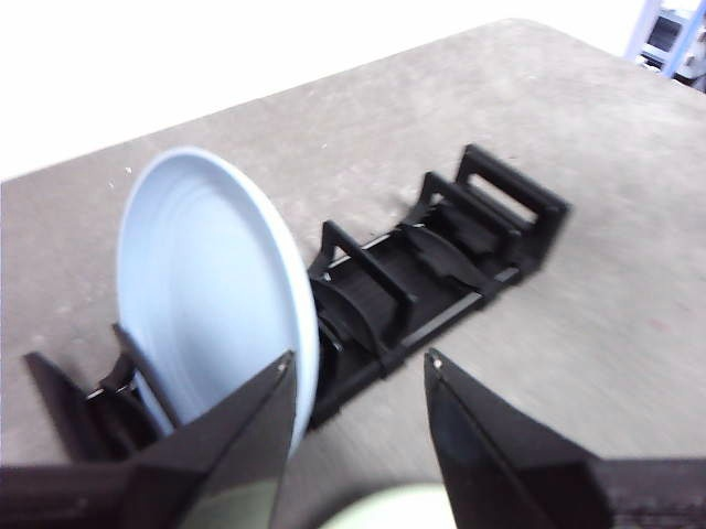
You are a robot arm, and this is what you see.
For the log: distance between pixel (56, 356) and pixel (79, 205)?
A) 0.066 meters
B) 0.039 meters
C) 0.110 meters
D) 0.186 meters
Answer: D
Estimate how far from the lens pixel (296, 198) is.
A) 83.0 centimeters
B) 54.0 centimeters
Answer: B
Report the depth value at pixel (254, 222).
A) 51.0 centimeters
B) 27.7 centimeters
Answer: B
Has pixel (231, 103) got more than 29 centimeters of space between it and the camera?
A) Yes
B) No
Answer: A
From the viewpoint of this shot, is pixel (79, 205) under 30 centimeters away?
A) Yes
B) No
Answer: B
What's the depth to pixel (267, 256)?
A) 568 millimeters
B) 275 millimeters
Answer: B
